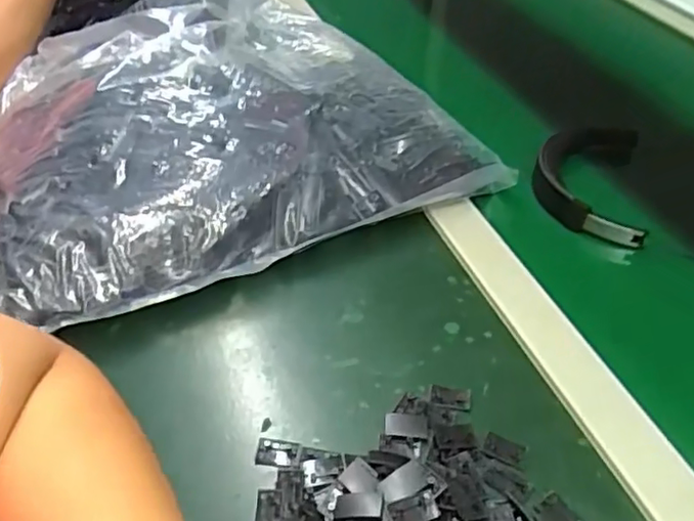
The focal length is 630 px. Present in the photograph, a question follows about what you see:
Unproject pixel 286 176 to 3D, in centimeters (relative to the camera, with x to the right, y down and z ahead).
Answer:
(-4.5, -6.1, 46.5)

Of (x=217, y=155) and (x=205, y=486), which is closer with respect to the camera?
(x=205, y=486)

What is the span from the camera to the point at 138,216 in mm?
433

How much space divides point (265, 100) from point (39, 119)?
19.8cm

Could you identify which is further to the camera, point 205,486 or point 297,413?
point 297,413

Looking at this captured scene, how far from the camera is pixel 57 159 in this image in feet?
1.505

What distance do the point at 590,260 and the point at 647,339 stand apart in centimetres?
10.9

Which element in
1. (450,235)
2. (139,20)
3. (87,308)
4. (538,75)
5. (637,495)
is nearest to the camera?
(637,495)

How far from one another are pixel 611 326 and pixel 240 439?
369 millimetres

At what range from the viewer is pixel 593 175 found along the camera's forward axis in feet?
2.054

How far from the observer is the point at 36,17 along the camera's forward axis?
0.753m

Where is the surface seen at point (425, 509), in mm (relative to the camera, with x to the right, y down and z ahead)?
(40, 128, 326)

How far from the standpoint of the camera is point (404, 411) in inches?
15.39

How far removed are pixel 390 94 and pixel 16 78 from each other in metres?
0.385

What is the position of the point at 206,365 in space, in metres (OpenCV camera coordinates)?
(-0.096, 0.072, 0.429)

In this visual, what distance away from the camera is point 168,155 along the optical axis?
1.483 feet

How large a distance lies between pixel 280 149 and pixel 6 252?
203mm

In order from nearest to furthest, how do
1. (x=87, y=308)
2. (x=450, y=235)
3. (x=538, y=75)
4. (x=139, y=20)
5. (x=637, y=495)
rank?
(x=637, y=495) < (x=87, y=308) < (x=450, y=235) < (x=139, y=20) < (x=538, y=75)

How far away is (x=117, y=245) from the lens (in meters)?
0.423

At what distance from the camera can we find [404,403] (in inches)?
15.61

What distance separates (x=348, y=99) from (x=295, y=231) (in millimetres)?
131

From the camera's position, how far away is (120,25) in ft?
2.076
